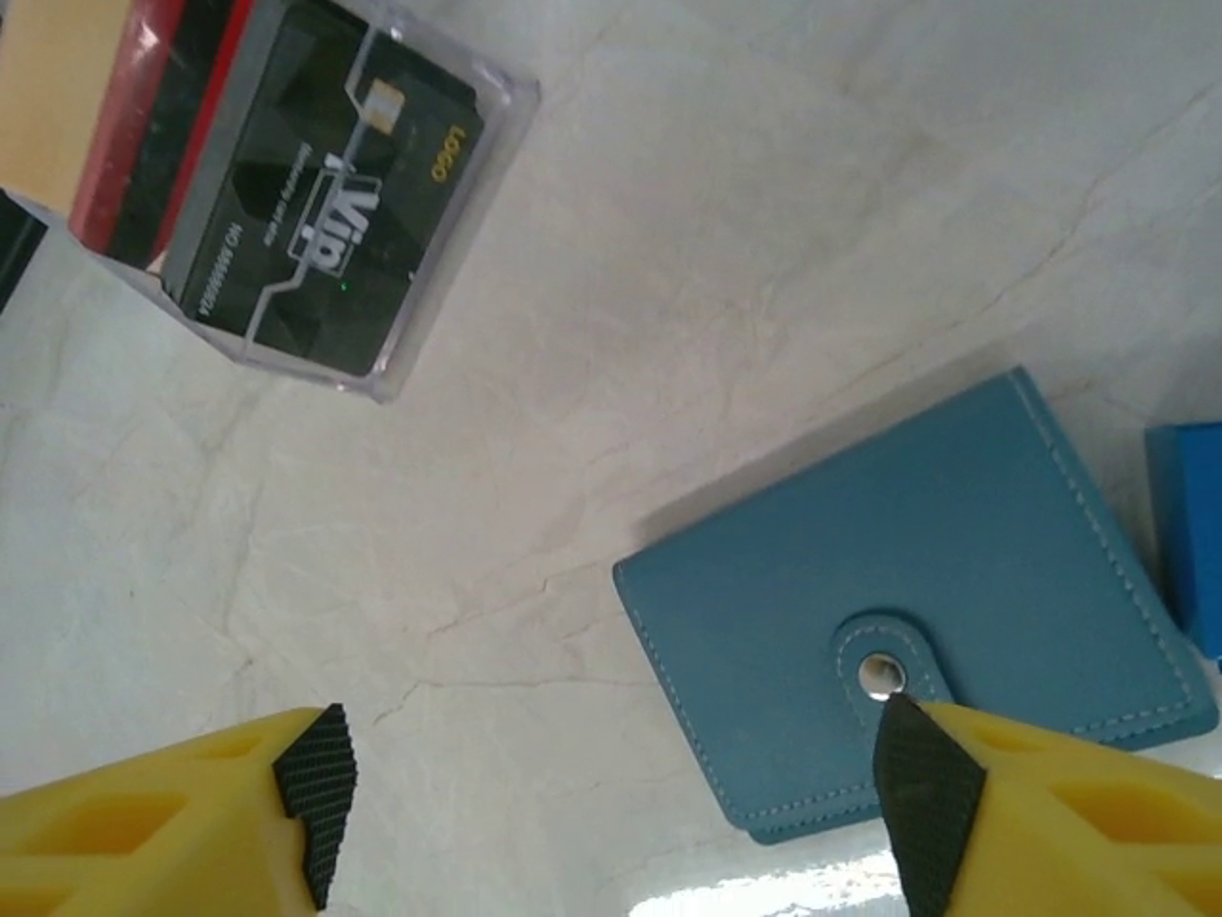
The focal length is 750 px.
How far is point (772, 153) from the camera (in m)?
0.183
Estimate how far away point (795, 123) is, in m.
0.180
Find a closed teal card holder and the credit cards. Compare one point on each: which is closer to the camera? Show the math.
Closed teal card holder: at (917, 612), depth ~ 15.9 cm
Credit cards: at (306, 172), depth ~ 19.7 cm
Depths: 15.9 < 19.7
Answer: closed teal card holder
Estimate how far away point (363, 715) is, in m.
0.256
